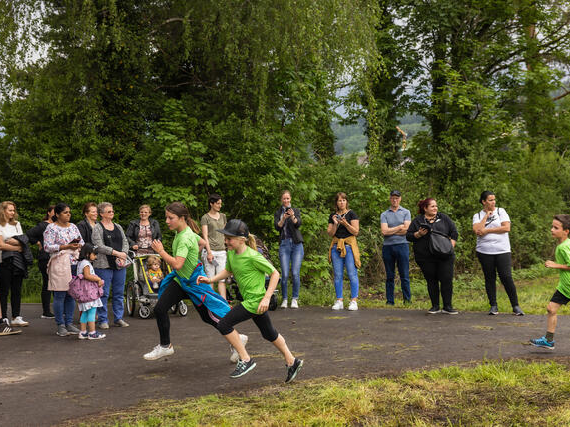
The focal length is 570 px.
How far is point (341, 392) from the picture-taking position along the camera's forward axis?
5.22 metres

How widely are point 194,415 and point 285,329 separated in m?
4.14

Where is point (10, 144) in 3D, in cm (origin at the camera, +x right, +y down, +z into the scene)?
(-784, -198, 1616)

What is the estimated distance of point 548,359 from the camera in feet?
21.0

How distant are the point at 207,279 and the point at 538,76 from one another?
20.4 m

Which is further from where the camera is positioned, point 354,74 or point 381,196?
point 381,196

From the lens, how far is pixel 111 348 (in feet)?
26.2

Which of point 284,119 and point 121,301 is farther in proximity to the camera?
point 284,119

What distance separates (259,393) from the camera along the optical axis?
5500mm

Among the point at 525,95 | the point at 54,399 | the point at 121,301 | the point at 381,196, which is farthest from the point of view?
the point at 525,95

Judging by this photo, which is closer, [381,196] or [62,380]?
[62,380]

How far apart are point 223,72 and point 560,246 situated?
10694mm

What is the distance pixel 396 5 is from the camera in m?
23.2

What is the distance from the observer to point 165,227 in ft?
47.8

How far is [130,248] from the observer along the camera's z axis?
10.4 metres

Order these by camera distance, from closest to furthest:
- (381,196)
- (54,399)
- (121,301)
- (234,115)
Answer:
(54,399)
(121,301)
(234,115)
(381,196)

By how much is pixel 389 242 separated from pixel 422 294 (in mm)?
4160

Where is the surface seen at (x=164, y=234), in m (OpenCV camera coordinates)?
(-3.06, 0.54, 14.44)

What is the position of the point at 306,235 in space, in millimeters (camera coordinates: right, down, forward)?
(535, 549, 13985)

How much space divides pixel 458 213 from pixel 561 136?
9124 millimetres

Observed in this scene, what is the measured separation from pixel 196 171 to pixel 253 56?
316 centimetres

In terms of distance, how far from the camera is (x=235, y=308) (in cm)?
611

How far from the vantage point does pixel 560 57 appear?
23.9 m
